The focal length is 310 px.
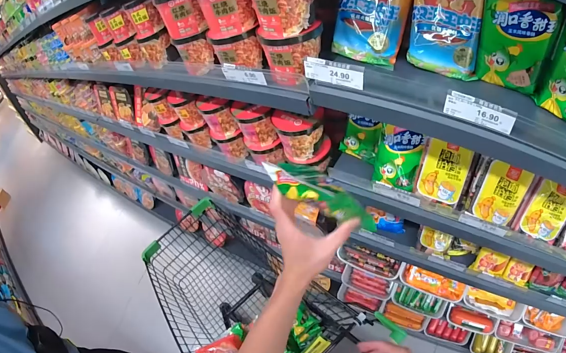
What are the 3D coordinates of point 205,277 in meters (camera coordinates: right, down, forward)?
(-0.337, 0.408, 1.240)

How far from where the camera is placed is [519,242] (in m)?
0.47

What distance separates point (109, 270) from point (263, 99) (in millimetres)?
2111

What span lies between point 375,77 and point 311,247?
10.94 inches

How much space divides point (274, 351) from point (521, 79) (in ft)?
1.92

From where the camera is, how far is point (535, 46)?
32.5 cm

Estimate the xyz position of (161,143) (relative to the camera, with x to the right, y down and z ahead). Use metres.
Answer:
(-0.444, -0.125, 1.069)

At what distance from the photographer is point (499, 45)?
0.36m

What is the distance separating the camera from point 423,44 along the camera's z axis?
0.43 metres

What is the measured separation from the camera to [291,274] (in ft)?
1.47

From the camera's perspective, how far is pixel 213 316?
1.16 meters

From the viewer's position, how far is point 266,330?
0.43 meters

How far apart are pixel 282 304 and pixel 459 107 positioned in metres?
0.38

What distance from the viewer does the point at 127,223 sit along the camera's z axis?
2.04m

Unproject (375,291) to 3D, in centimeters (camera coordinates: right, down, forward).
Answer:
(35.2, 45.1, 112.3)

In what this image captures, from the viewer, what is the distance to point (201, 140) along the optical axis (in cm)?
89.4
